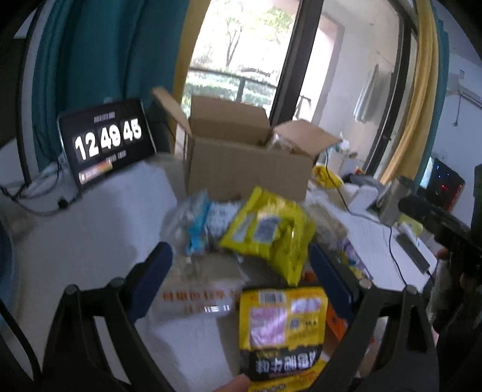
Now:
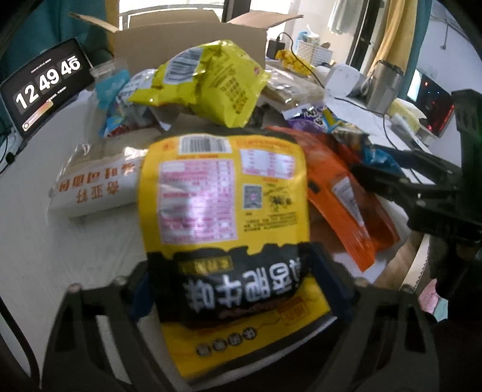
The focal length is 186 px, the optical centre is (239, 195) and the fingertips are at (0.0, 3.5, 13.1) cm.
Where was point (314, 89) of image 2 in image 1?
[341, 232]
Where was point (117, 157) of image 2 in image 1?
[211, 285]
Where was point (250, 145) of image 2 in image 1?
[297, 295]
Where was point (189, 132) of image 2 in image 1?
[262, 286]
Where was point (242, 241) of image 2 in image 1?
[286, 344]
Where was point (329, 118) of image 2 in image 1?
[345, 259]
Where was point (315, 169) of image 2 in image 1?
[332, 308]
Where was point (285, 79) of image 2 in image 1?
[321, 217]
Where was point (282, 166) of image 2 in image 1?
[313, 306]
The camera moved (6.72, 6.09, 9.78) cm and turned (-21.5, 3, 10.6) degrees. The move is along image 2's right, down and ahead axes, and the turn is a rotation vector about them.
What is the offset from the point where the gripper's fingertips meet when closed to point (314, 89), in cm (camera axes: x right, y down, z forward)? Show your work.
In image 1: (341, 232)
Lens distortion: too large to triangulate
Depth ≈ 21.6 cm
Right of the camera ≈ 10.5 cm
Down from the camera ≈ -15.0 cm
Offset = (right, down, depth) − fingertips = (10.5, -15.0, 21.6) − (0.0, 3.5, 13.1) = (10.5, -18.5, 8.5) cm
Between the fingers? no
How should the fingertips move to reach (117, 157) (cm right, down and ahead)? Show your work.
In image 1: (211, 285)
Lens distortion: too large to triangulate
Depth ≈ 12.7 cm
Right of the camera ≈ -10.1 cm
Down from the camera ≈ -3.1 cm
Offset = (right, down, depth) − fingertips = (-10.1, -3.1, 12.7) − (0.0, 3.5, 13.1) = (-10.1, -6.6, -0.4) cm
Between the fingers? no
